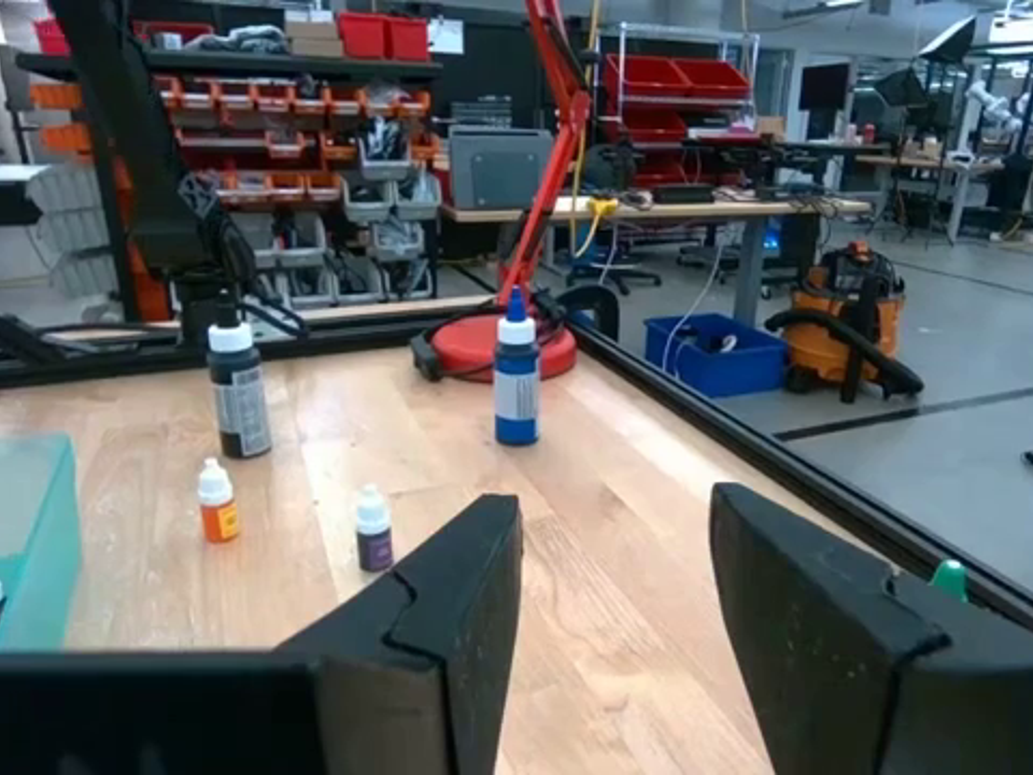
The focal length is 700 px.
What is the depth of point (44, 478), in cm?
38.2
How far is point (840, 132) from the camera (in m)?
3.612
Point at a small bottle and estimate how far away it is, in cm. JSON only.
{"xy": [214, 483], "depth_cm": 40.0}
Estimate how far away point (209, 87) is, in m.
2.094
